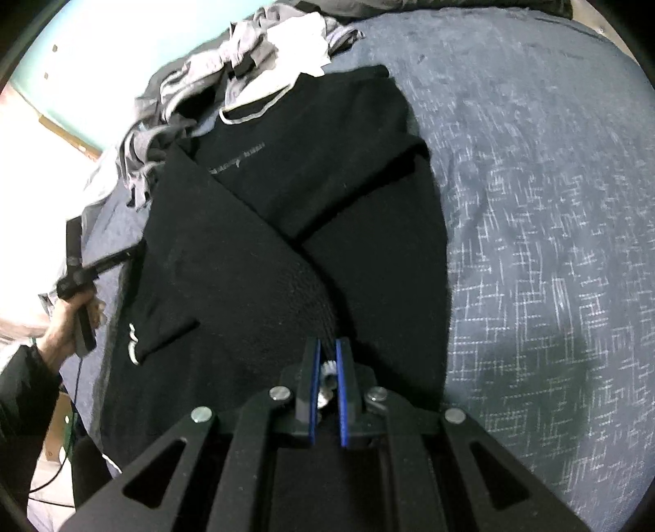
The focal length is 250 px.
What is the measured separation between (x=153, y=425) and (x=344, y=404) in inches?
9.67

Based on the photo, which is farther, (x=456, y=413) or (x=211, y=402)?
(x=211, y=402)

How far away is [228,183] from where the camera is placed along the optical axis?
26.3 cm

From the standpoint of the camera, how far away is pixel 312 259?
0.18 meters

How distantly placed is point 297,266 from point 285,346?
54 millimetres

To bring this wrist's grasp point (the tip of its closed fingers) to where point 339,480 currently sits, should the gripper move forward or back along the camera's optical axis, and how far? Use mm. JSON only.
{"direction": "back", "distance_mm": 22}

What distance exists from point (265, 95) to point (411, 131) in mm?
349

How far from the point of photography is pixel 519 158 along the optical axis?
0.446 feet

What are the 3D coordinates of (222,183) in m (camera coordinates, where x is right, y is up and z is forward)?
(-0.127, 0.117, 0.270)

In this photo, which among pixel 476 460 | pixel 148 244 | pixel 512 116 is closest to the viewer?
pixel 476 460

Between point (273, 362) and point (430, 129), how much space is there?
0.755ft

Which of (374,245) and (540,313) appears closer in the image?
(540,313)

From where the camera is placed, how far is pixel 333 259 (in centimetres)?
17.1

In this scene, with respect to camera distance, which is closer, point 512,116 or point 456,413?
point 456,413

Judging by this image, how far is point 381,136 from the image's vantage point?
0.17m

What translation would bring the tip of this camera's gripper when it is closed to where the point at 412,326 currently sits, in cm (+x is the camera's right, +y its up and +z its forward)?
(4.6, 1.1, 0.3)

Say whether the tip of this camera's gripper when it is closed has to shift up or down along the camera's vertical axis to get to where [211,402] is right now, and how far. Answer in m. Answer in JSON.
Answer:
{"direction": "down", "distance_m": 0.059}

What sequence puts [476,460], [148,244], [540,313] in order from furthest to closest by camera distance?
[148,244], [540,313], [476,460]

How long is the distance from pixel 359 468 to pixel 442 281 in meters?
0.12

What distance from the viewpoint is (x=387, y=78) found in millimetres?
202

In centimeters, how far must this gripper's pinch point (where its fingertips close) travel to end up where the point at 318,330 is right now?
1.6

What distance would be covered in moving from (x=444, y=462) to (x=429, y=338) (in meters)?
0.08

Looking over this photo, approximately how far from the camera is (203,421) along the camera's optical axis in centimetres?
6.2

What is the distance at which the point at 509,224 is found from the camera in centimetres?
12.7

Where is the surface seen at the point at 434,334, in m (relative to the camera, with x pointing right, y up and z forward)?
(0.058, -0.029, 0.125)

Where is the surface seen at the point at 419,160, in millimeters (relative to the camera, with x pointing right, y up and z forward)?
(71, 92, 168)

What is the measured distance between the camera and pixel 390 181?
0.572 ft
